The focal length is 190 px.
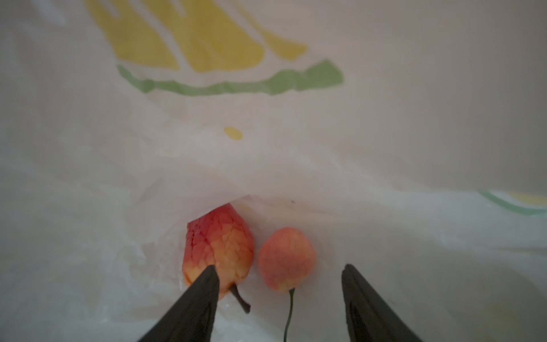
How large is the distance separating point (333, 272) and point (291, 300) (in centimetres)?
3.4

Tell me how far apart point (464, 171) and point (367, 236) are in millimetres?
84

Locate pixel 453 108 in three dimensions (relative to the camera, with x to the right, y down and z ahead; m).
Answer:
(0.145, -0.046, 0.161)

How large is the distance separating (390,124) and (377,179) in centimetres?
5.3

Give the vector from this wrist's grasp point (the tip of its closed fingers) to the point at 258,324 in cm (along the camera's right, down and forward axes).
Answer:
(-1.3, 5.0, 3.5)

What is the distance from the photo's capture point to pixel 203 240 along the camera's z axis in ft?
0.41

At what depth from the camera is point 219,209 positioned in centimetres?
14.6

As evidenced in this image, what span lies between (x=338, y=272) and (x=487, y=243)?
94mm

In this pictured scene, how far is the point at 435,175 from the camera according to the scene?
0.470ft

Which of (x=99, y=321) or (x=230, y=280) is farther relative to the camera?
(x=99, y=321)

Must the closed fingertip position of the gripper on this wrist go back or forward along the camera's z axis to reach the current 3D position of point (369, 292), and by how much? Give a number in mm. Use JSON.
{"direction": "back", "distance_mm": 21}

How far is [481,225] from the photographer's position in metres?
0.12

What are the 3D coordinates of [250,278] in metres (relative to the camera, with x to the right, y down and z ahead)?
(-0.021, 0.077, 0.141)

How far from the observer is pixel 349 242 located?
13.9 cm

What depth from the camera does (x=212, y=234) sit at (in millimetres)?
127

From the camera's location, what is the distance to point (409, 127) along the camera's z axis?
0.16 metres

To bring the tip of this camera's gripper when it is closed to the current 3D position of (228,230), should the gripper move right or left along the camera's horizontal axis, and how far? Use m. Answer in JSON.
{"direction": "left", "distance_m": 0.033}

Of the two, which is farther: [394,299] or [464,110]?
[464,110]

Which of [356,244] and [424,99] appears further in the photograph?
[424,99]

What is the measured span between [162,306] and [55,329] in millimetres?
116

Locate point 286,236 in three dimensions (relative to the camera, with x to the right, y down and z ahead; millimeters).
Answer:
(5, 45, 132)

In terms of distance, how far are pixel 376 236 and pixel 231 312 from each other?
0.12 metres

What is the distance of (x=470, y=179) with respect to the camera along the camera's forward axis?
13.6cm

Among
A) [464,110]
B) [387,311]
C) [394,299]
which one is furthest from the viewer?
[464,110]

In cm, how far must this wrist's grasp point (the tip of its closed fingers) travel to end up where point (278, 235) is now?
3.9

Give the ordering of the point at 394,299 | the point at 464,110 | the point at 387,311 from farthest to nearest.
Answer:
the point at 464,110
the point at 394,299
the point at 387,311

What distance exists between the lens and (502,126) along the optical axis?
14.4 centimetres
